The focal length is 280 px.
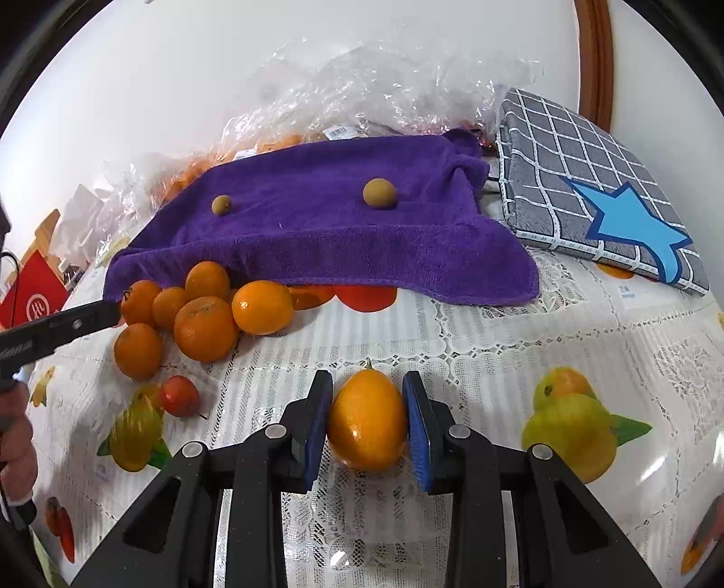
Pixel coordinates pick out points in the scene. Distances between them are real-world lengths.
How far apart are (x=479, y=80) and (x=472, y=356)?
311 millimetres

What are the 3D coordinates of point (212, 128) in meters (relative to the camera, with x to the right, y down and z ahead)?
(-0.301, -0.350, 0.399)

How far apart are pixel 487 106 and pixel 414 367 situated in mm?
310

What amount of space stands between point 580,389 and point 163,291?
268mm

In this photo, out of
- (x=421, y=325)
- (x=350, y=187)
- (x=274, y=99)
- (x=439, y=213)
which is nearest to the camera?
(x=421, y=325)

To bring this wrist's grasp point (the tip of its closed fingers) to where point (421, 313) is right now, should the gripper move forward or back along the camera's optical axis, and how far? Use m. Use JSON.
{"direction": "forward", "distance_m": 0.026}

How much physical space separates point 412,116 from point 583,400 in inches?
14.39

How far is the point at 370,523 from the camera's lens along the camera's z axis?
8.5 centimetres

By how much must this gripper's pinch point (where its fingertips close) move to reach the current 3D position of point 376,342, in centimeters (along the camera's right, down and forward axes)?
(0.4, -1.8, 1.7)

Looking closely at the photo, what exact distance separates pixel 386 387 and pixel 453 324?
61mm

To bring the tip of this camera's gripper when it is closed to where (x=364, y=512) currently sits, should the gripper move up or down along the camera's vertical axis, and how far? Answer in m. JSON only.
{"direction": "down", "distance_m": 0.045}

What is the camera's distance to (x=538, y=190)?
0.20 m

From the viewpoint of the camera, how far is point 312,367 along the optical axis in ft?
0.46

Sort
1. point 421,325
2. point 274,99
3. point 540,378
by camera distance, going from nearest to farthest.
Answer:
point 540,378 < point 421,325 < point 274,99

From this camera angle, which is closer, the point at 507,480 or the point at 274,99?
the point at 507,480

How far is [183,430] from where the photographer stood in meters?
0.12

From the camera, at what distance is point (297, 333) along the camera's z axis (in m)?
0.16

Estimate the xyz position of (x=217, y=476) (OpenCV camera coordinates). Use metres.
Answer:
(-0.043, 0.049, 0.061)

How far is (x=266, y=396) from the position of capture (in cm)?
13.2

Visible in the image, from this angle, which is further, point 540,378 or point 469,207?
point 469,207

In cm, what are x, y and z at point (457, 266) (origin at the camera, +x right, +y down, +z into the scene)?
(4.8, -2.2, 14.1)

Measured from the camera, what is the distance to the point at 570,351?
0.400 feet

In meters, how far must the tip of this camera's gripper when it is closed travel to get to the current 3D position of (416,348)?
0.03

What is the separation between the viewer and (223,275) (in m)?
0.17

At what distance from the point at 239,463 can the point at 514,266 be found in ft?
0.51

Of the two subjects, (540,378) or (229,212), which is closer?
(540,378)

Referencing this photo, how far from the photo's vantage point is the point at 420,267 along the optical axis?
0.493ft
